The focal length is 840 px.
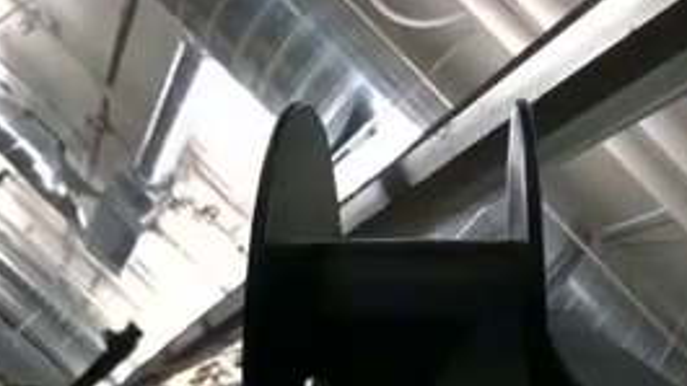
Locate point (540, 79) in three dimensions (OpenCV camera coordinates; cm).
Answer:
(35.6, -20.5, 148.0)

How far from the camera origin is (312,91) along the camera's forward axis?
2795 mm

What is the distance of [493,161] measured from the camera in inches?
67.47

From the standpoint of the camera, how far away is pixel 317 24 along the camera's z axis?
269.2 centimetres

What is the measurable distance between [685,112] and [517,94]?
96.3cm

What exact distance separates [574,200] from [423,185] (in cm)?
107.9

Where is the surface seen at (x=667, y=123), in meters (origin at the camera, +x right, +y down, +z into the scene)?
(0.912, -0.197, 2.272)

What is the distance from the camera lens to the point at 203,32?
2883 mm

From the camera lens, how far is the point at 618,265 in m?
2.844

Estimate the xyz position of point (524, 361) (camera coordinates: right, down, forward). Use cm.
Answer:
(1.9, 1.7, 8.5)

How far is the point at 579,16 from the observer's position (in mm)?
1390

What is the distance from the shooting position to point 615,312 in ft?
9.153

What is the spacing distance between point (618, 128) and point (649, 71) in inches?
8.75

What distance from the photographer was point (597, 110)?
55.25 inches

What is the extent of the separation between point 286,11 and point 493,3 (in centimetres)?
69.3

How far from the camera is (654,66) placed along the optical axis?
48.63 inches
